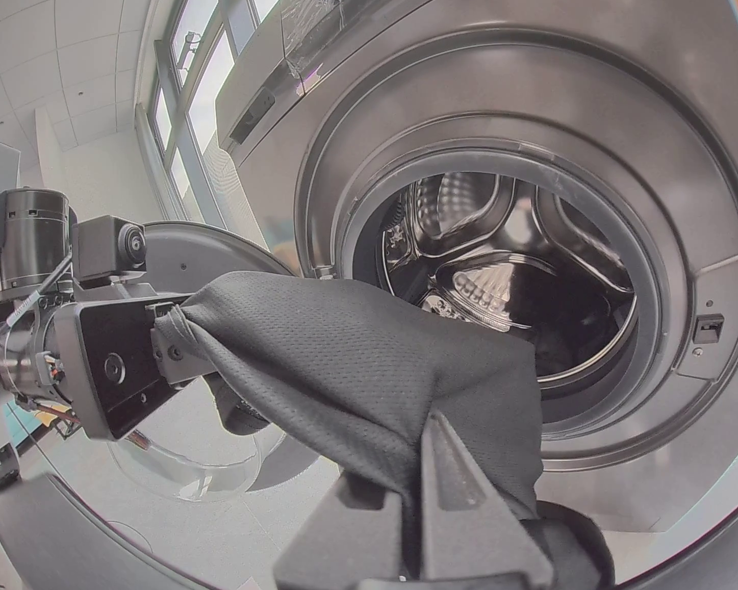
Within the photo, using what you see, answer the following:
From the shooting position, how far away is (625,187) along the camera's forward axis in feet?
0.337

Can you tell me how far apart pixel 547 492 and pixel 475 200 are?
1.667 feet

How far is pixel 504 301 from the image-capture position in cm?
52.9

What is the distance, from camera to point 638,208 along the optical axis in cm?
10.3

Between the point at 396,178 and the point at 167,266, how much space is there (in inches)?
11.49

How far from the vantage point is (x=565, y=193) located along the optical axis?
127 millimetres

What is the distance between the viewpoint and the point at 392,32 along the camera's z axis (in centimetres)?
12.8

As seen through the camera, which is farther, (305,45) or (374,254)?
(374,254)

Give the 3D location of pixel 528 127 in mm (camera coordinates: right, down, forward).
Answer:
(94, -100, 122)

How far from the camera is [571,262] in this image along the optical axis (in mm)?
386

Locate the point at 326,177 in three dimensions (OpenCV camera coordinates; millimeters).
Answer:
(-45, -117, 251)

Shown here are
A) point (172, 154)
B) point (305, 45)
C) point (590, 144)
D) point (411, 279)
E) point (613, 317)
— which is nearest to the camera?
point (590, 144)

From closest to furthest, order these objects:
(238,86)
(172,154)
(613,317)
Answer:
1. (238,86)
2. (613,317)
3. (172,154)

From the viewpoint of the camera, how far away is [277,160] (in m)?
0.279

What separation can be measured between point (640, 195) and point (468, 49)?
0.137 m

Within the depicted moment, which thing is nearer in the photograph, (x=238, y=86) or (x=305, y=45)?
(x=305, y=45)

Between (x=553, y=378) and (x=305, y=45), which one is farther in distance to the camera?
(x=553, y=378)

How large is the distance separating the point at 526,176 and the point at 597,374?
232 mm

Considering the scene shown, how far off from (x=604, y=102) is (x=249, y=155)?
374 mm

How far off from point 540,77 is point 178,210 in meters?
3.966

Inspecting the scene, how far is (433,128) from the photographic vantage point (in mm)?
161

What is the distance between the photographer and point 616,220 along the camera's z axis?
0.370 feet

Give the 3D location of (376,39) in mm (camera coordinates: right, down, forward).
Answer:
(-1, -180, 137)
